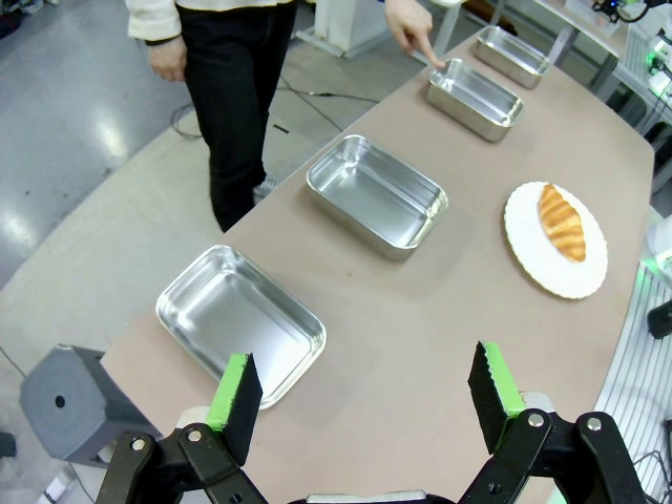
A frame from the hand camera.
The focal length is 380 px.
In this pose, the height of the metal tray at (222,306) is 49 mm.
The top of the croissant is 49 mm above the table.
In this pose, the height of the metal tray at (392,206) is 50 mm.
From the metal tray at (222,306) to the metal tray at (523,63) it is 910 mm.
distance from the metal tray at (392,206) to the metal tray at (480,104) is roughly 352 mm
